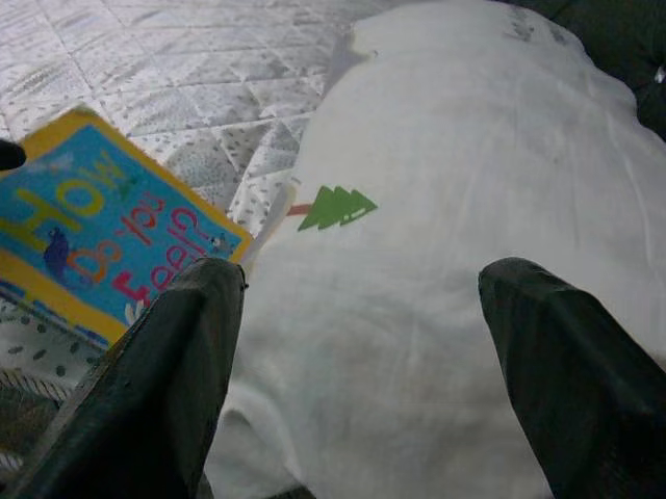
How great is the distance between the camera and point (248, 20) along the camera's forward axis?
780mm

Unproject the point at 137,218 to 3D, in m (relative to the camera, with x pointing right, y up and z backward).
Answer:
(-0.158, 0.021, -0.341)

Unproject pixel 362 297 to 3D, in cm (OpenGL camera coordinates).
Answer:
(1.6, -2.8, -22.7)

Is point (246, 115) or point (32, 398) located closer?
point (32, 398)

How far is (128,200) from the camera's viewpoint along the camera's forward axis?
1.123ft

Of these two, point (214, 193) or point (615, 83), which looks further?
point (214, 193)

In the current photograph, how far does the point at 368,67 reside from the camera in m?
0.382

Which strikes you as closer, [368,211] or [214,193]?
[368,211]

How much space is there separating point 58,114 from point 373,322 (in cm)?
46.7

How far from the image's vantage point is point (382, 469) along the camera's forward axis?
22.4cm

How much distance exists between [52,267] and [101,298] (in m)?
0.036

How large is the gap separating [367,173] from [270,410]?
0.156 m

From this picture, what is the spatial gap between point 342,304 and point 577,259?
0.121 meters

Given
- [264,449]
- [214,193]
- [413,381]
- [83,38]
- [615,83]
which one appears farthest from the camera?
[83,38]

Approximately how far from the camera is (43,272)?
27.7cm

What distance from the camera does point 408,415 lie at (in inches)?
8.56

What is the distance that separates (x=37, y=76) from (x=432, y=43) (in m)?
0.488

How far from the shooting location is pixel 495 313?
0.098m

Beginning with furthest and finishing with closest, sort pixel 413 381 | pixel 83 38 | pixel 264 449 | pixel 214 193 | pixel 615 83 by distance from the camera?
1. pixel 83 38
2. pixel 214 193
3. pixel 615 83
4. pixel 264 449
5. pixel 413 381

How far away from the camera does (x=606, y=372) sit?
61mm

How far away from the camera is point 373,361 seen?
8.71 inches

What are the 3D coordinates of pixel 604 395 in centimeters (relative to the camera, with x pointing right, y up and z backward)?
(3.9, -2.2, -6.1)

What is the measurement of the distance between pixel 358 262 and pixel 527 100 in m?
0.176
